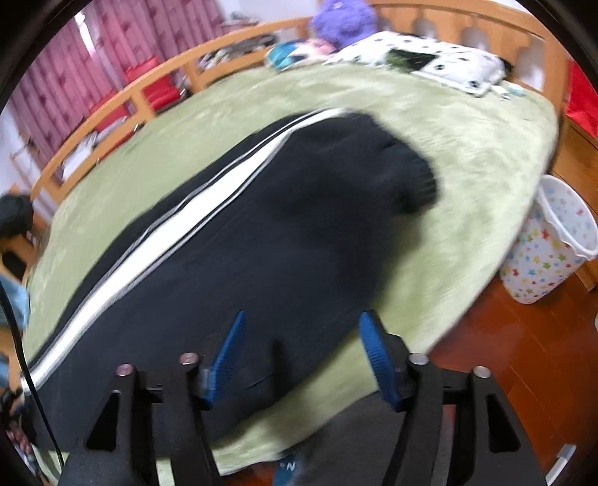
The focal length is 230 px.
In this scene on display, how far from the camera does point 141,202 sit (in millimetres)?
366

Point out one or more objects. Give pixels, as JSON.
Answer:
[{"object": "pants", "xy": [280, 224]}, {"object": "spotted pillow", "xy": [459, 67]}]

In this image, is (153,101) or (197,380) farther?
(153,101)

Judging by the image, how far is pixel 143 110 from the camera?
2.343 feet

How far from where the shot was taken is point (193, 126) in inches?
21.16

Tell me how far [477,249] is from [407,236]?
76 mm

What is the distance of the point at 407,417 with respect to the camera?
5.0 cm

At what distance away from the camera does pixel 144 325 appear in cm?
16.5

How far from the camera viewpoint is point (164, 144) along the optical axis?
52.9cm

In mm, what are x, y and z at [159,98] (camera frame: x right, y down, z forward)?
(-1128, -1213, 1212)

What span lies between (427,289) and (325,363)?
0.100 m

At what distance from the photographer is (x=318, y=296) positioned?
161 millimetres

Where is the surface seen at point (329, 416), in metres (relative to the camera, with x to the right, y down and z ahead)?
(0.018, 0.118, 0.137)

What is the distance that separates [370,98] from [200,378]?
1.723ft

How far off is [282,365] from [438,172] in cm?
26.3

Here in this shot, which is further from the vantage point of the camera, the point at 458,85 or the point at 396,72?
the point at 396,72

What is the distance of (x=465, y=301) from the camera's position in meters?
0.161

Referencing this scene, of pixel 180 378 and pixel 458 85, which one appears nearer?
pixel 180 378
